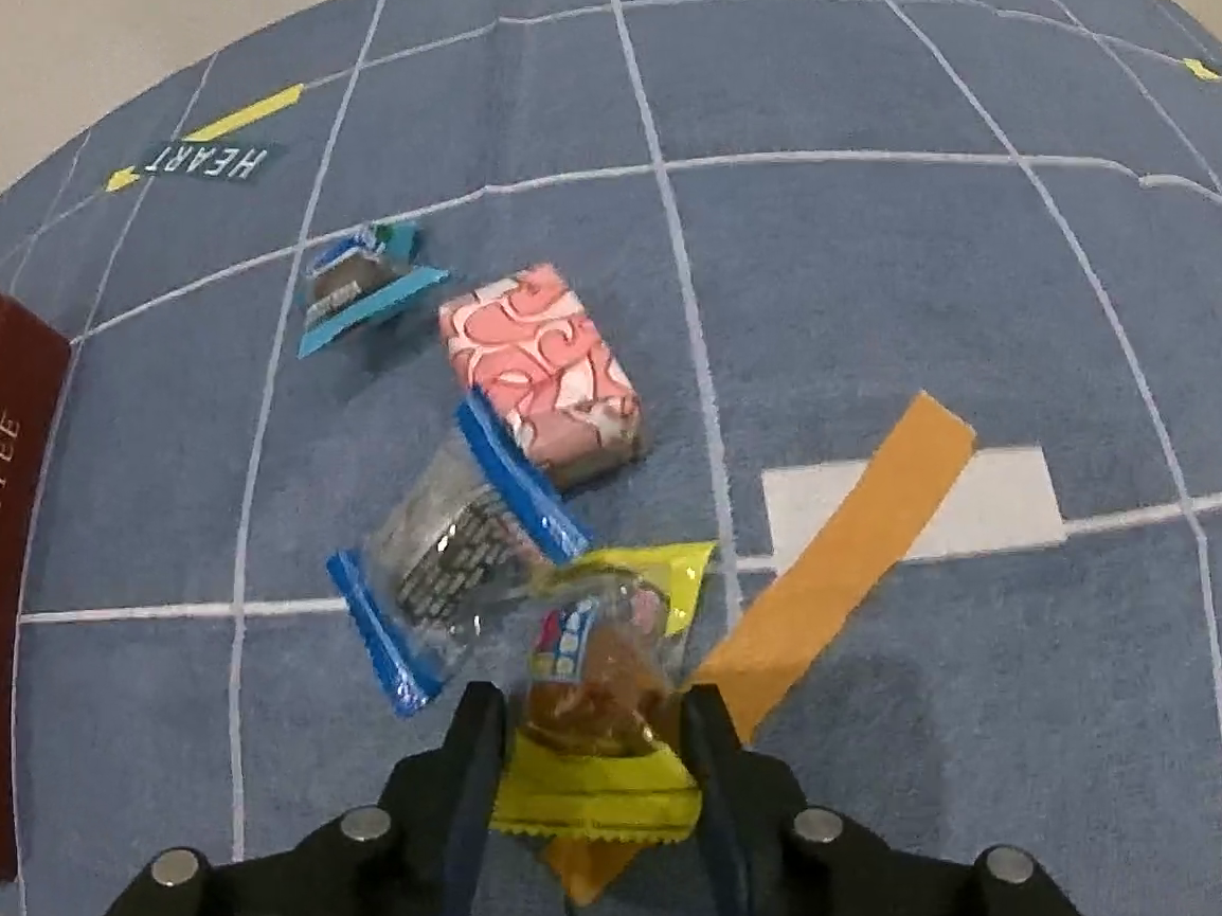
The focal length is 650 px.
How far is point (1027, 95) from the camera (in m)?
0.17
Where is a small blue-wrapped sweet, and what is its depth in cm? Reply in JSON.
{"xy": [362, 295], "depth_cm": 15.3}
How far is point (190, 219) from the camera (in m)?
0.22
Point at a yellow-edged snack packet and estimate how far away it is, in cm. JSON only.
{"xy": [604, 674], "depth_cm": 10.2}
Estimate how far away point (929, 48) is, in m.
0.19
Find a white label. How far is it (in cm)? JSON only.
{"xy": [995, 500], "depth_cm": 13.1}
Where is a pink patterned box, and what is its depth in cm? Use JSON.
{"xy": [539, 373], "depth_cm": 13.1}
